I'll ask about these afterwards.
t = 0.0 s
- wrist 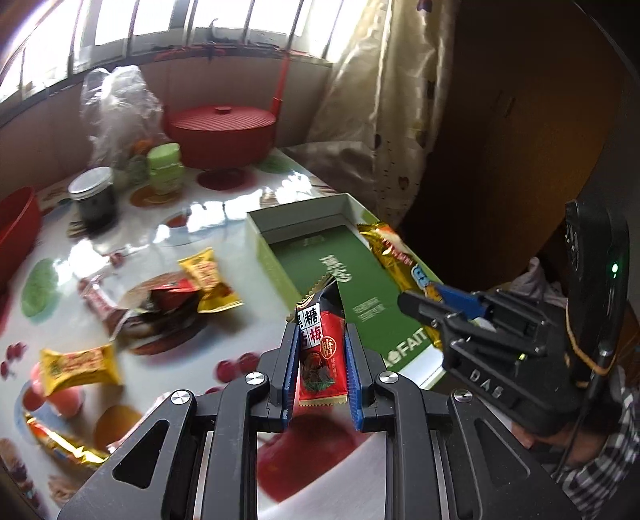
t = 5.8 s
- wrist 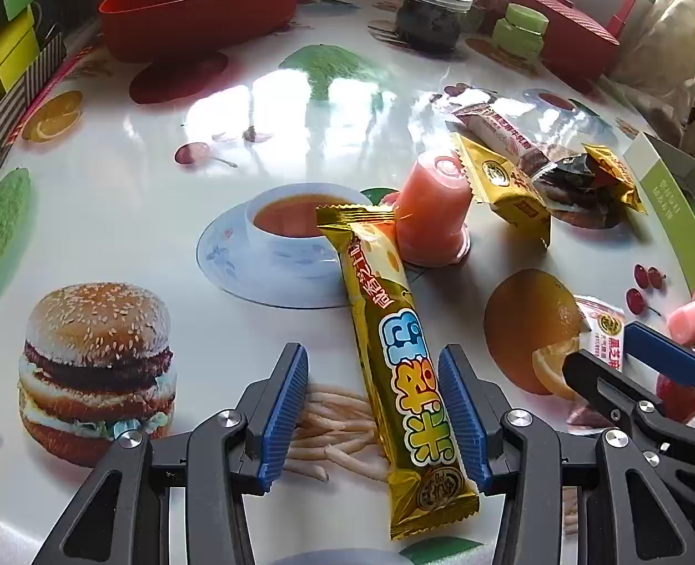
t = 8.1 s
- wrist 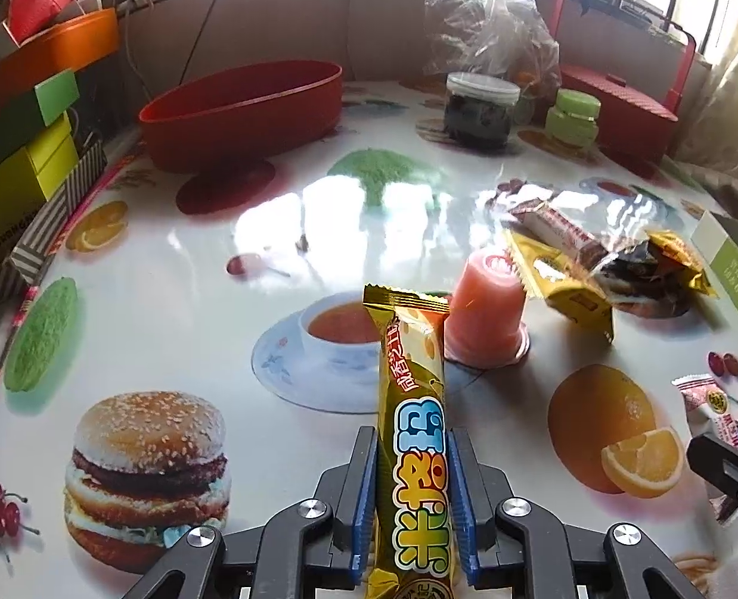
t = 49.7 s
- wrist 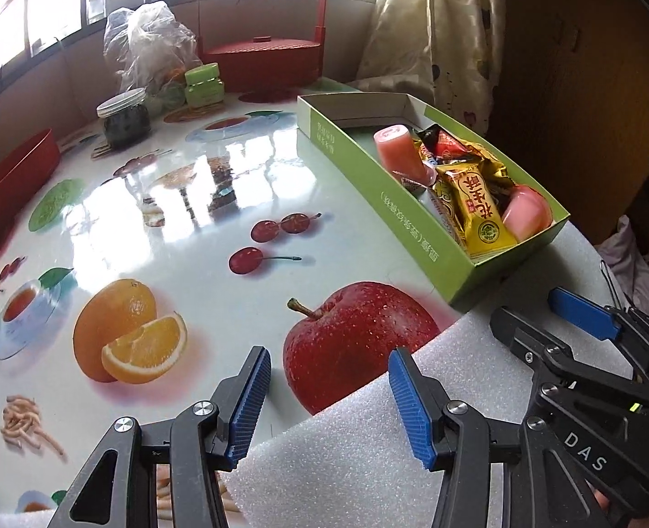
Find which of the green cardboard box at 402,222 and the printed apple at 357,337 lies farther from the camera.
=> the green cardboard box
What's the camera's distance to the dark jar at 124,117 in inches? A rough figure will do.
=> about 10 inches
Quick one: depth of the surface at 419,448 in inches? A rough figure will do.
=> about 3 inches
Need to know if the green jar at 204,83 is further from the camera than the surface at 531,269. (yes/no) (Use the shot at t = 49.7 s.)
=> yes
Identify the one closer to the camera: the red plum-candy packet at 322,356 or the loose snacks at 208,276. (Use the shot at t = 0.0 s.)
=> the red plum-candy packet
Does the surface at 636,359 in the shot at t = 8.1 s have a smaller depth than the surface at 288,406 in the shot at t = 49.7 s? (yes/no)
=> no
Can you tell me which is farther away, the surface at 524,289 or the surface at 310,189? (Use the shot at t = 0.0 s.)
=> the surface at 524,289
